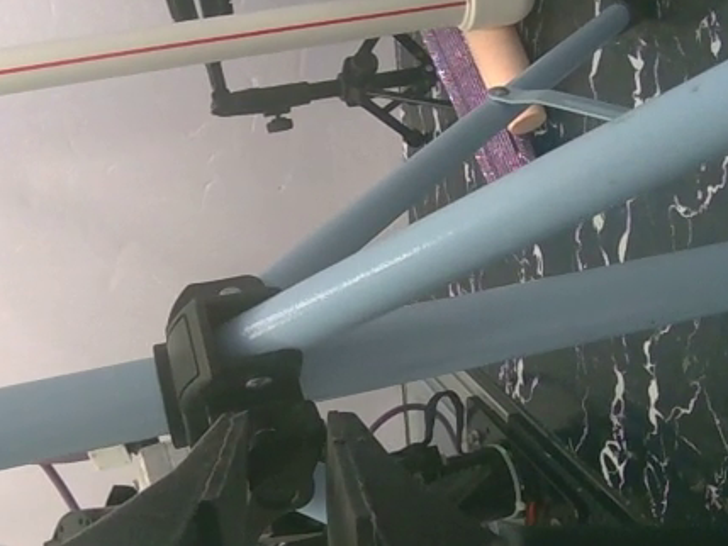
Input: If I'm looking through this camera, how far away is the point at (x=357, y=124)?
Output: About 0.830 m.
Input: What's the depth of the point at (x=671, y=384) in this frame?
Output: About 0.430 m.
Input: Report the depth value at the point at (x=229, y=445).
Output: About 0.117 m.
